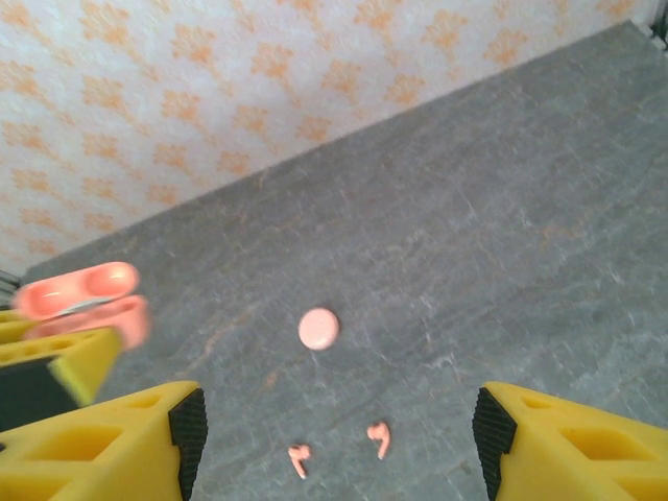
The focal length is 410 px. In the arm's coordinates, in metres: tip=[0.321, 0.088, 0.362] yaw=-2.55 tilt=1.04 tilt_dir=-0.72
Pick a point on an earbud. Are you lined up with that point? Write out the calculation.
Earbud: at (377, 432)
Going straight down, the gripper lands at: (492, 463)
Offset right in the picture ≈ -0.104 m
Offset up in the picture ≈ 0.029 m
Picture right, in the arm's axes = (cos(yaw), sin(yaw)) = (cos(-2.55), sin(-2.55)) = (-0.830, -0.558)
Picture up, in the arm's axes = (-sin(yaw), cos(yaw)) = (0.558, -0.830)
Move = offset right × picture right + offset up × picture up = -0.104 × (-0.830, -0.558) + 0.029 × (0.558, -0.830) = (0.103, 0.034) m
New position = tip + move = (0.321, 0.088) + (0.103, 0.034) = (0.424, 0.122) m
Distance to move = √(0.103² + 0.034²) = 0.108 m
Lined up (within 0.02 m)? 0.108 ≥ 0.02, so no
